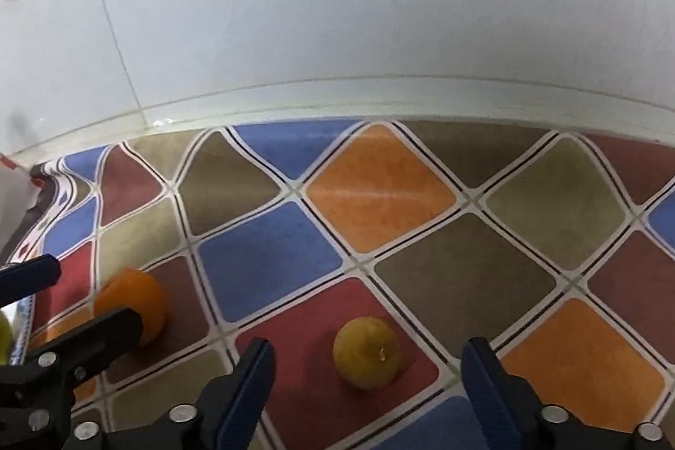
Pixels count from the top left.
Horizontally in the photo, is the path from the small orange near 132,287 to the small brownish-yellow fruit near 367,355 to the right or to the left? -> Right
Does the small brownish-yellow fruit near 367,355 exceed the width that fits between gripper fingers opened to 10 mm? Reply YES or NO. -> YES
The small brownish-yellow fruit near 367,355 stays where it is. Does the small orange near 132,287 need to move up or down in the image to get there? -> Down
